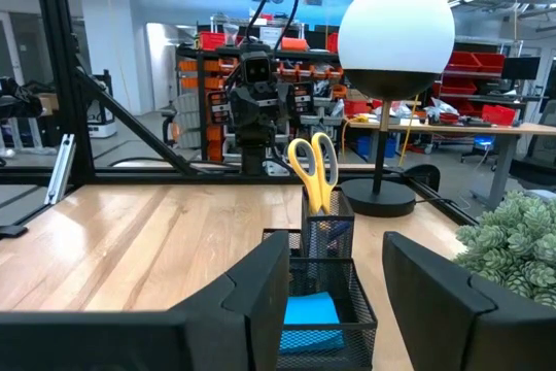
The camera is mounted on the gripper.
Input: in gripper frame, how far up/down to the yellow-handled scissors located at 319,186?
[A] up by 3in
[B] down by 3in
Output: B
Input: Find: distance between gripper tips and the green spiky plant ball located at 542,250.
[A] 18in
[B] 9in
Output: B
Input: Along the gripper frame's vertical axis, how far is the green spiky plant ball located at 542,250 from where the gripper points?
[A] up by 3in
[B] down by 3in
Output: B
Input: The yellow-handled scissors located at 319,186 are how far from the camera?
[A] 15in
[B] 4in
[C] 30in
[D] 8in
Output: A
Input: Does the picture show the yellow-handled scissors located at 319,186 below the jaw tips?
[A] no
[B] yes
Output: A
